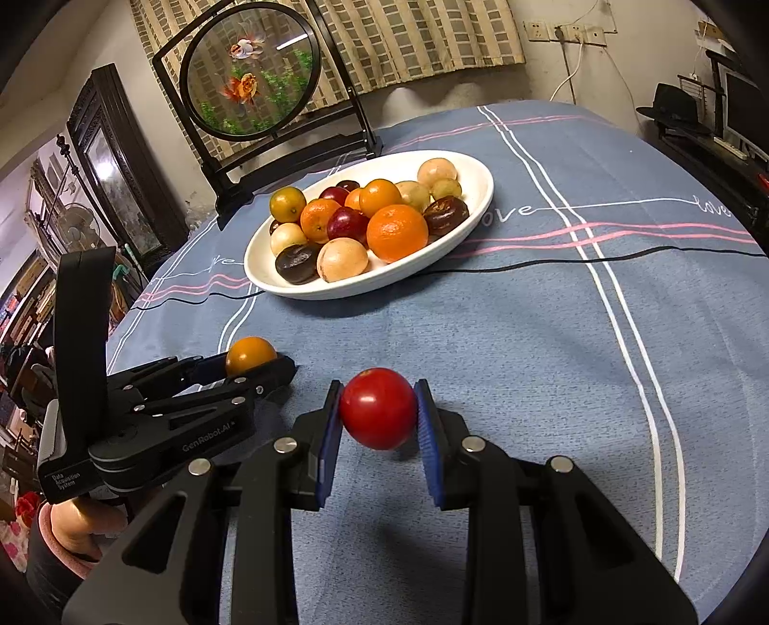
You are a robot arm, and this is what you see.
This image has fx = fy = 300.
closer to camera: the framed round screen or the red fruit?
The red fruit
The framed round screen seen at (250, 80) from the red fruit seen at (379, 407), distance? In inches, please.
23 inches
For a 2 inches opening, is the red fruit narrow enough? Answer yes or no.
Yes
